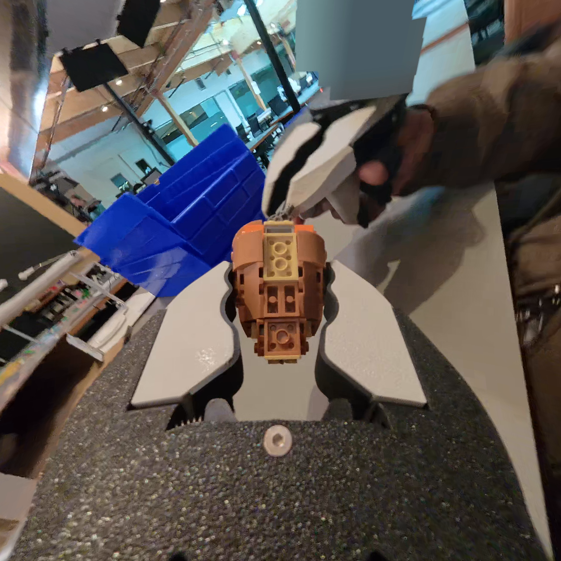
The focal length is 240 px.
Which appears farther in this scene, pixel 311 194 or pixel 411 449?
pixel 311 194

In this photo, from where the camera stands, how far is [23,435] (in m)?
0.388

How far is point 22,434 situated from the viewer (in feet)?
1.286

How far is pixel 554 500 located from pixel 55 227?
0.763 m

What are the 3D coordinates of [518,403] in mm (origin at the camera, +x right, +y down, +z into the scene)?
(119, 61, 118)

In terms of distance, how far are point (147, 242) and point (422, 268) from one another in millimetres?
333

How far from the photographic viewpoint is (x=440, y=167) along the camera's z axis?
8.35 inches

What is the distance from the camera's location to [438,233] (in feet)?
0.727

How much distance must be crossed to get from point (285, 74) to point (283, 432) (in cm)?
168.4

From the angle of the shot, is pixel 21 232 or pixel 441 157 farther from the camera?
pixel 21 232

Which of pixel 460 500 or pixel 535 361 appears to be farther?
pixel 535 361

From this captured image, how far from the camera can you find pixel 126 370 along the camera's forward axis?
0.225 feet

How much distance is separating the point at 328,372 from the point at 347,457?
2.5 centimetres

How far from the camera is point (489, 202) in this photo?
8.48 inches

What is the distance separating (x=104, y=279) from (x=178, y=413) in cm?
229.9

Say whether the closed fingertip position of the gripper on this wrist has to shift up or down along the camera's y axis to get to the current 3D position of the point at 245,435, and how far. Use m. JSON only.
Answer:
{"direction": "down", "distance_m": 0.043}

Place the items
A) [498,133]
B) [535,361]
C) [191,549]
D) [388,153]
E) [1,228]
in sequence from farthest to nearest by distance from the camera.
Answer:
1. [1,228]
2. [498,133]
3. [388,153]
4. [535,361]
5. [191,549]

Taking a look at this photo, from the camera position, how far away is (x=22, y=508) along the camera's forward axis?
0.238 m

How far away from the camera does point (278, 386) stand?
0.200 m

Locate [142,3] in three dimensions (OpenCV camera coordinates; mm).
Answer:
(-346, -692, 589)

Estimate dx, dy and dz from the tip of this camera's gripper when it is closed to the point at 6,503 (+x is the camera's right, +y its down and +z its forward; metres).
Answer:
(-0.268, 0.228, 0.087)

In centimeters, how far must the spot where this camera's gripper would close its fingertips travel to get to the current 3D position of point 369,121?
10.5

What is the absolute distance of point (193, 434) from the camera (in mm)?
51

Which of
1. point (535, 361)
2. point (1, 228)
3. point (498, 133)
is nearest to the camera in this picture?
point (535, 361)

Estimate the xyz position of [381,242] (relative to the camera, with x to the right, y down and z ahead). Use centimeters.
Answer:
(11.0, -4.1, 25.6)

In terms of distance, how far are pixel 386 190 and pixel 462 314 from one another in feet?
0.350

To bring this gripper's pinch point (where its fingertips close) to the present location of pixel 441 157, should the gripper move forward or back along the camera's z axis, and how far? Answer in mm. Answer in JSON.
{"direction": "forward", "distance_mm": 62}
